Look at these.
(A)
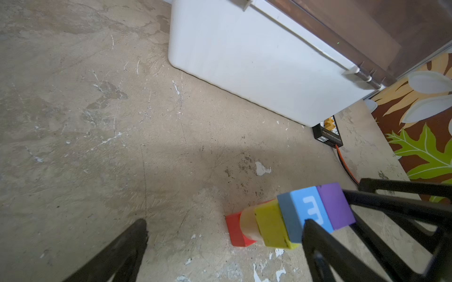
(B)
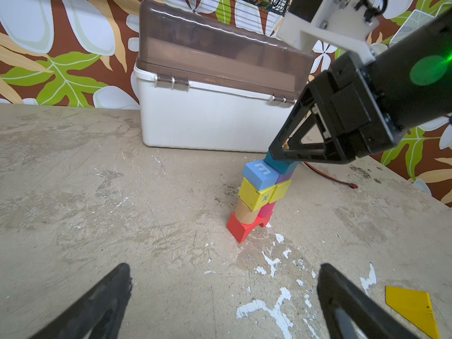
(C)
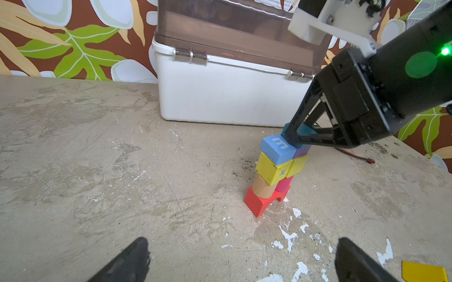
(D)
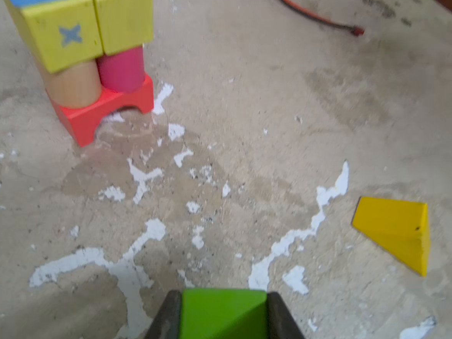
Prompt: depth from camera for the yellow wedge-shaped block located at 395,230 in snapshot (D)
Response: 0.176 m.

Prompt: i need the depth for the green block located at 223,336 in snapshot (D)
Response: 0.079 m.

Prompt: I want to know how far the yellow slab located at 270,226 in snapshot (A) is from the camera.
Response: 0.123 m.

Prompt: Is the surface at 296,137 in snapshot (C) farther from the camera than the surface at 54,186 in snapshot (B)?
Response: No.

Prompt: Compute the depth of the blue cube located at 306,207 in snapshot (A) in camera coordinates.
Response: 0.108 m.

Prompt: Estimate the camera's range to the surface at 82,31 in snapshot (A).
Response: 0.212 m.

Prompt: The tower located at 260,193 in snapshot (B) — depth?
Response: 0.214 m.

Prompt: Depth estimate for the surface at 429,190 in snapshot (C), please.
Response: 0.385 m.

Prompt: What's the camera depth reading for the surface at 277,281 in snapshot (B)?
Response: 0.235 m.

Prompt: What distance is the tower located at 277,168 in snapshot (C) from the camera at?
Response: 0.209 m.

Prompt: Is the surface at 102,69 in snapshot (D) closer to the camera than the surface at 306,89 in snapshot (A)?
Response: Yes.

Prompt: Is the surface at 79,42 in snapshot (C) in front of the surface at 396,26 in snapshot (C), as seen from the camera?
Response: Yes.

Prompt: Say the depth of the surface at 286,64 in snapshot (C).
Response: 0.358 m.

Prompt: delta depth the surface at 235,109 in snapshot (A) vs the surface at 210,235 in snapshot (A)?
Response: 0.103 m.

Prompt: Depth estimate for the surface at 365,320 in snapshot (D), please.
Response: 0.163 m.

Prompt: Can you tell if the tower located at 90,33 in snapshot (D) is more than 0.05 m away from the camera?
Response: Yes.

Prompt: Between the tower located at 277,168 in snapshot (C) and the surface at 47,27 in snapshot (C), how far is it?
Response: 0.533 m.

